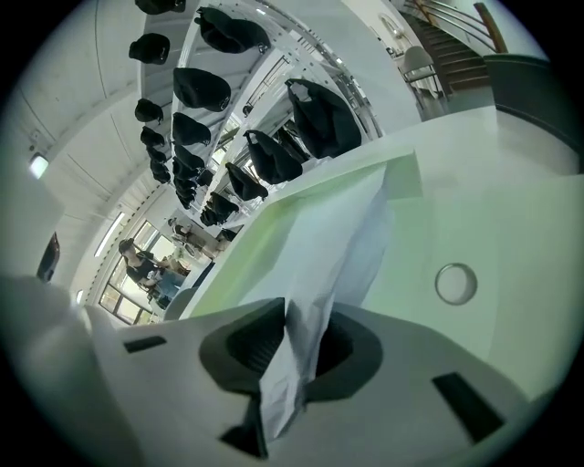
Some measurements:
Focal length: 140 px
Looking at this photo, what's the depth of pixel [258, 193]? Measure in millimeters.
690 mm or so.
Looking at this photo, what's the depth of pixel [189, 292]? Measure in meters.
Depth: 0.574 m.
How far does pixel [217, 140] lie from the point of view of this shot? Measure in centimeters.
Estimated at 133.1 cm.
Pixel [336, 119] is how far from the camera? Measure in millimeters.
It's roughly 274 mm from the lens.
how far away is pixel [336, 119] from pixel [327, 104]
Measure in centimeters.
About 4.4 cm, straight-line.
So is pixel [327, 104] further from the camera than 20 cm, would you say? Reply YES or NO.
YES
